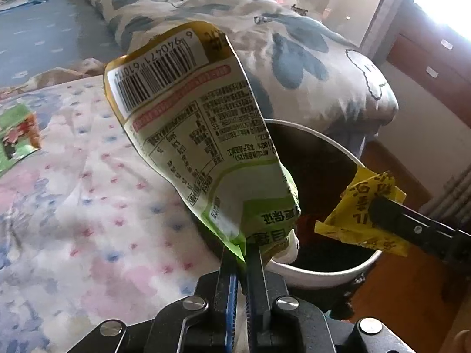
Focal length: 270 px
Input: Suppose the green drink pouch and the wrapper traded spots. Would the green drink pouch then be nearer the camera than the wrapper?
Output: no
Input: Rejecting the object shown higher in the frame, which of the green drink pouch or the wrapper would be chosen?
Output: the wrapper
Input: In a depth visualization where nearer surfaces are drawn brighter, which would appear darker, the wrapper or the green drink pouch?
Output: the wrapper
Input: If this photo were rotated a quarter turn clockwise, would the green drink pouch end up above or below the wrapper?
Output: above
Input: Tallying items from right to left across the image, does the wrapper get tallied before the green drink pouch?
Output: yes
